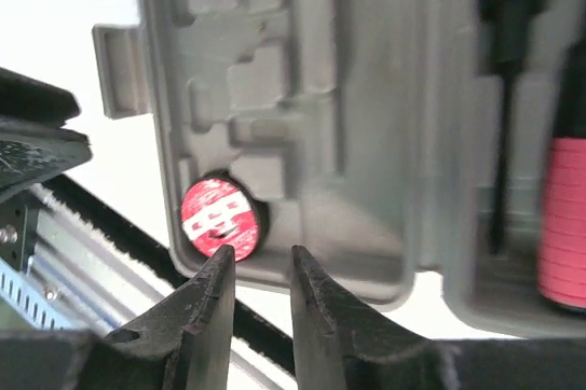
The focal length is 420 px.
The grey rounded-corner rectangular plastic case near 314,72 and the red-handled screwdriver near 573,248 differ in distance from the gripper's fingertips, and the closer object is the grey rounded-corner rectangular plastic case.
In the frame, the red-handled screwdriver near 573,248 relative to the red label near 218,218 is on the right.
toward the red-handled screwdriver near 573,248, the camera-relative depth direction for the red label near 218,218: closer
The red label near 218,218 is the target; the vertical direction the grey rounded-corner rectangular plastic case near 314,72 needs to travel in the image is down.
